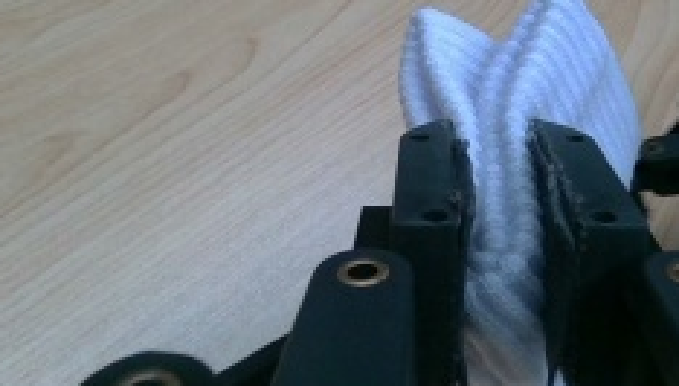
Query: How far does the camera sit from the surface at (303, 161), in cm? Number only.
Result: 23.4
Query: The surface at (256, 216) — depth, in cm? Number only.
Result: 21.8
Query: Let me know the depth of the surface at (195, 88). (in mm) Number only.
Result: 248
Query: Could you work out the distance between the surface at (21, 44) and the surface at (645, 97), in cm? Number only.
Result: 26.5
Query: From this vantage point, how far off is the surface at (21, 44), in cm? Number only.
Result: 25.0
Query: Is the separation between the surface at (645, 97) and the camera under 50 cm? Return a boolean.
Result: true
